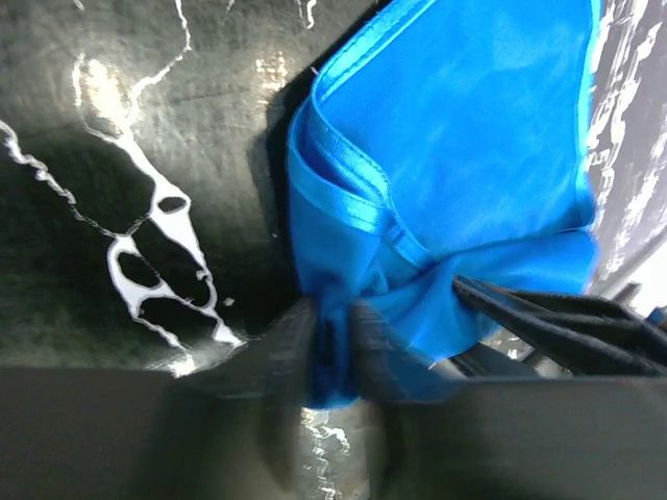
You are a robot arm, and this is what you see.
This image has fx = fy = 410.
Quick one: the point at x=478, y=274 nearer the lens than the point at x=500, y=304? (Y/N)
N
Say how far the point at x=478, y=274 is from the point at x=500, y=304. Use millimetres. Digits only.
38
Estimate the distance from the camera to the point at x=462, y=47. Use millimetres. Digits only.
155
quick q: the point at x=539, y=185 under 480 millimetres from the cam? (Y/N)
Y
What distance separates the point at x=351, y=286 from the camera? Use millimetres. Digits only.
140
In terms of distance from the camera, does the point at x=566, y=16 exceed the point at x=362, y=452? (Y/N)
Y
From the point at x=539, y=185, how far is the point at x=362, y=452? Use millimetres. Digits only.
211
